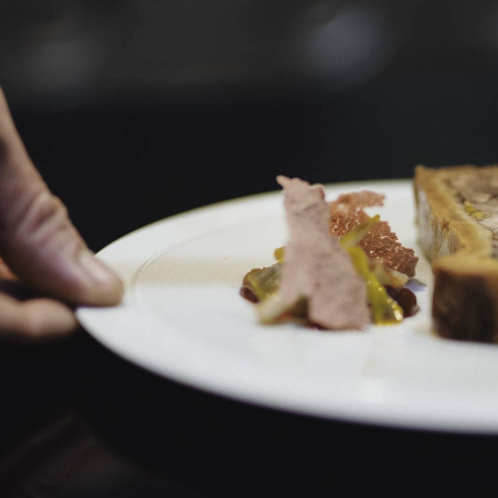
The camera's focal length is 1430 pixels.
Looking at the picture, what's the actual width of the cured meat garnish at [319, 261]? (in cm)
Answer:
2.0 cm
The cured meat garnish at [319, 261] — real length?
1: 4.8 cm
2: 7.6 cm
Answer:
1: 4.8 cm
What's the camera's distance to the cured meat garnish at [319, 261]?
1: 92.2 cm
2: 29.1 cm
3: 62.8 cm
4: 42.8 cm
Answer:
4: 42.8 cm
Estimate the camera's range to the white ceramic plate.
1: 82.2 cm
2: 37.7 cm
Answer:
2: 37.7 cm
